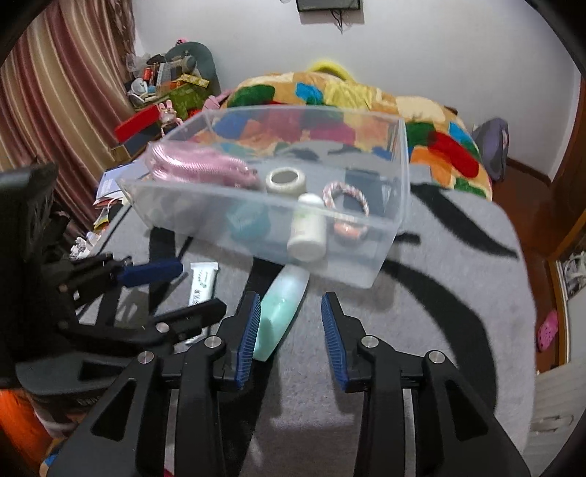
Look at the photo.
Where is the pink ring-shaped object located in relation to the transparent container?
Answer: The pink ring-shaped object is inside the transparent container.
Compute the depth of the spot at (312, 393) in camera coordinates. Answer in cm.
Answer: 11.8
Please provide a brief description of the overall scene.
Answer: The photo shows a black robotic gripper in an indoor room, positioned over a grey surface with dark stripes. Several small items and a transparent container rest on that surface, with brightly patterned fabric behind them. Curtains and a pale wall are visible in the background.
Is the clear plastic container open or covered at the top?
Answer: The clear plastic container is open at the top.
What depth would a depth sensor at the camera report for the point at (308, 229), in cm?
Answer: 12.9
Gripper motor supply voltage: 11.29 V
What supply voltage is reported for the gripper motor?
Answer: The reported gripper motor supply voltage is 11.29 V.
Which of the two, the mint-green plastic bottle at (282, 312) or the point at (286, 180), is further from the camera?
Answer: point at (286, 180)
